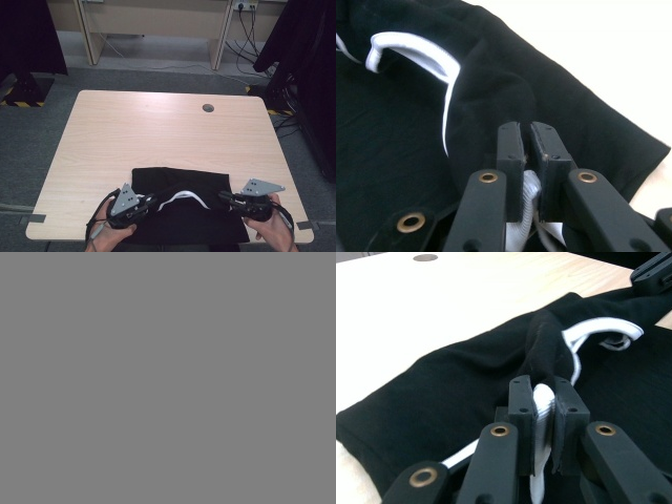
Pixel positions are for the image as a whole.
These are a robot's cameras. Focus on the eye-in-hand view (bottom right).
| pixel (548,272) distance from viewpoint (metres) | 0.44 |
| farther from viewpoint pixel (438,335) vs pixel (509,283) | pixel (509,283) |
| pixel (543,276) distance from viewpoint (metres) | 0.43 |
